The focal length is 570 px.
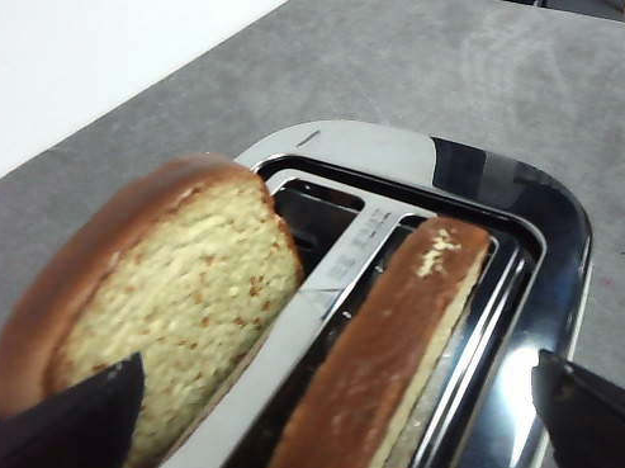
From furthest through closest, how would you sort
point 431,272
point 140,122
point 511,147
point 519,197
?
point 140,122
point 511,147
point 519,197
point 431,272

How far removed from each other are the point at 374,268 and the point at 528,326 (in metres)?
0.055

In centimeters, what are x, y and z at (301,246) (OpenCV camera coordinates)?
(-0.4, 0.5, 22.7)

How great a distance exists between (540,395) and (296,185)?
14.2 cm

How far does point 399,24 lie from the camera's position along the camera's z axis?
2.552 feet

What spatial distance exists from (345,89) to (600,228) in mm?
324

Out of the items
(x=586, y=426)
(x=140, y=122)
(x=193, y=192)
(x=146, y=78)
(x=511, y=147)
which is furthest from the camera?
(x=146, y=78)

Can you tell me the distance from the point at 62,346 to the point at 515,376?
0.122m

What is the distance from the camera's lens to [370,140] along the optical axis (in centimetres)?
26.2

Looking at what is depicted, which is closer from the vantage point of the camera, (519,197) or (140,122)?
(519,197)

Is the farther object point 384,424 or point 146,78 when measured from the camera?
point 146,78

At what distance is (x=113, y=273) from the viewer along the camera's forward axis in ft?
0.495

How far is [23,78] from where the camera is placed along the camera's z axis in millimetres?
575

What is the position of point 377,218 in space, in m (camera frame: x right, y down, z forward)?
(0.025, -0.006, 0.219)

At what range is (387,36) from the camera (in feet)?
2.476

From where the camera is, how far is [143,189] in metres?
0.167

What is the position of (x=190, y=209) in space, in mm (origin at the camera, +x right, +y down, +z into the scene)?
(-35, -7, 168)

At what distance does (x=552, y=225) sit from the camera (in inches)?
8.17

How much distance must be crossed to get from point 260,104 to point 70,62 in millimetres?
196

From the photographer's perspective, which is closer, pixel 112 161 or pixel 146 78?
pixel 112 161

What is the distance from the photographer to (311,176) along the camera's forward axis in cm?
24.3

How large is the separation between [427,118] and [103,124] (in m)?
0.351

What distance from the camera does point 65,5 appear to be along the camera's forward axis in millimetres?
585
